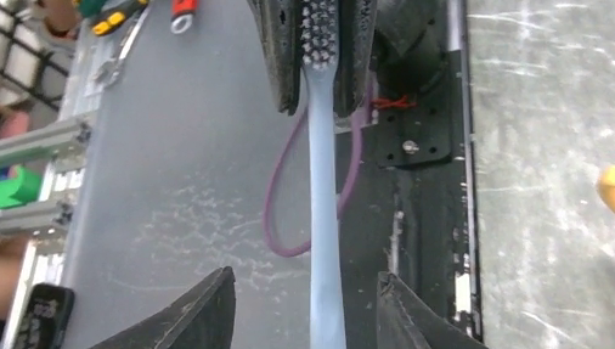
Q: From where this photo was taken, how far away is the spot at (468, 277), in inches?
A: 16.5 inches
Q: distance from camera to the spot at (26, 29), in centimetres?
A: 223.3 centimetres
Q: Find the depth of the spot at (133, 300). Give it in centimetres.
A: 58.1 centimetres
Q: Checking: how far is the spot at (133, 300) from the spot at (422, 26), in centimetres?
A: 41.5 centimetres
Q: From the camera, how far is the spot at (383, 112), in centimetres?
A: 51.3 centimetres
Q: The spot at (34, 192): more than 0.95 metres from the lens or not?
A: no
